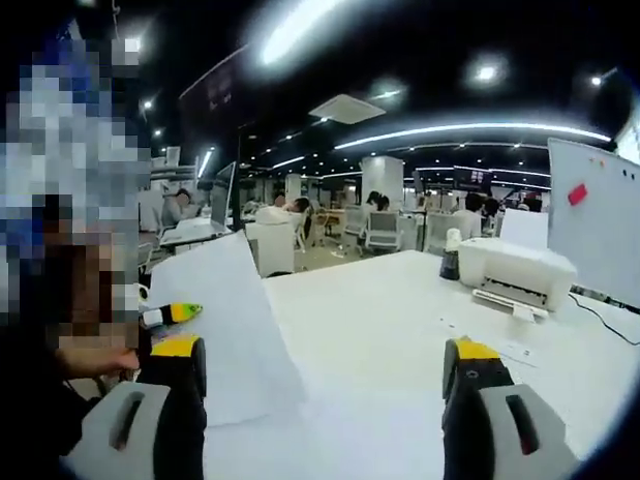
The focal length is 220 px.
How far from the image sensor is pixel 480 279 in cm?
54.6

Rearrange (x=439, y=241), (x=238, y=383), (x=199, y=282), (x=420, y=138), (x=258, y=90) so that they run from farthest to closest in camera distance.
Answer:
(x=420, y=138)
(x=439, y=241)
(x=258, y=90)
(x=199, y=282)
(x=238, y=383)

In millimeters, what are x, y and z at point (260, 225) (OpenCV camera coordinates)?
(-585, -148, 2071)

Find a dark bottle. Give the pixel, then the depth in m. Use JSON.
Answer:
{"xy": [449, 265], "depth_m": 0.657}

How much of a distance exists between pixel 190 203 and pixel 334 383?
12.684 feet

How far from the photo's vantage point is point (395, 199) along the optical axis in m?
5.15

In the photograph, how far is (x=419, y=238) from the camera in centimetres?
343.1

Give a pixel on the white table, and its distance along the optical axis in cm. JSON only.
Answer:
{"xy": [386, 326], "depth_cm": 41.7}

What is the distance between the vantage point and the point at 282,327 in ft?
1.36

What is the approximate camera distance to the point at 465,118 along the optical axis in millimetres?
2580

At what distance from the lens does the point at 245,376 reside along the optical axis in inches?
8.81

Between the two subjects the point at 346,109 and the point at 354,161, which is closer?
the point at 346,109

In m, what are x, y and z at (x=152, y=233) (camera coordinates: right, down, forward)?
(-2.952, -0.137, 3.008)

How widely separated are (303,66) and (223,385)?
2892 mm

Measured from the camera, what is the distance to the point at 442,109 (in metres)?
2.55

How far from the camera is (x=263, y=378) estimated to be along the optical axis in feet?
0.74

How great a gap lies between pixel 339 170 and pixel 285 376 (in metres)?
5.29

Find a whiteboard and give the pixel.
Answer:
(604, 216)

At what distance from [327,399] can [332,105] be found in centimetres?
332.0

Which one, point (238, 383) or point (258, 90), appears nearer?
point (238, 383)

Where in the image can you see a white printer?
(515, 268)
